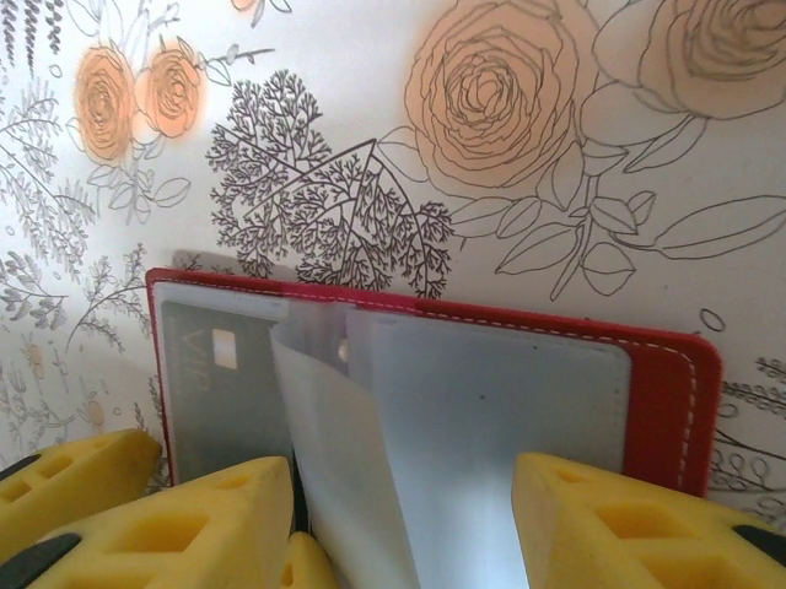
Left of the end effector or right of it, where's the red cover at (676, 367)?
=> Right.
